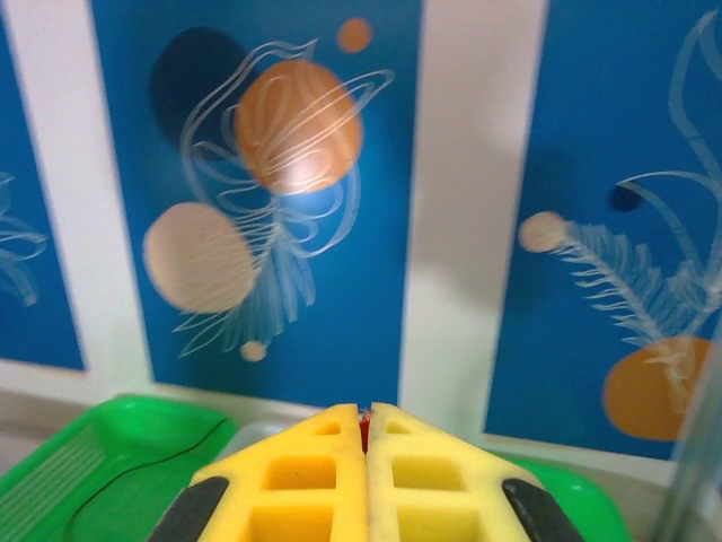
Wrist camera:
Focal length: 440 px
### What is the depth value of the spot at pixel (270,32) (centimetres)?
51.5

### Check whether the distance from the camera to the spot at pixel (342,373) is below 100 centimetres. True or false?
True.

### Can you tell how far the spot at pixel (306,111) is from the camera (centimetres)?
53.7

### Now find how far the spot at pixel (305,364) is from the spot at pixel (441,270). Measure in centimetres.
25.3

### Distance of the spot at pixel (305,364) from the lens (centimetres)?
66.7

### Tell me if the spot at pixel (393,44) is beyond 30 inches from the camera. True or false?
False.

